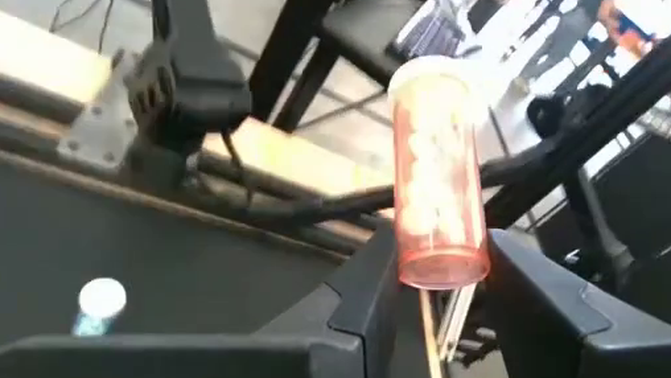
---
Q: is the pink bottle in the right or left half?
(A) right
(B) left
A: A
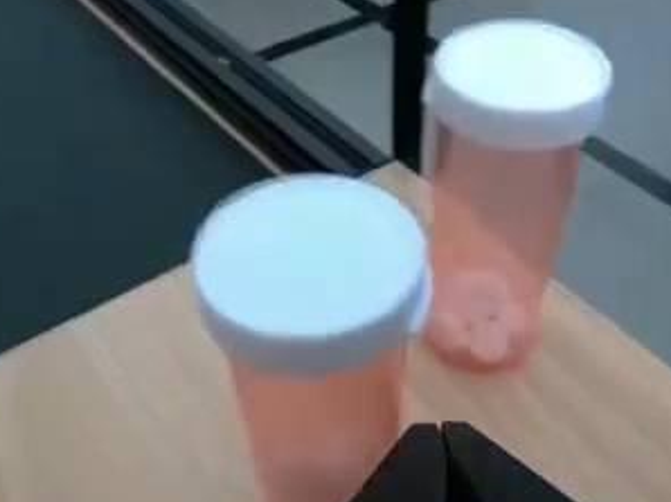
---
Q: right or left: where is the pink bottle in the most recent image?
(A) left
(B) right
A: B
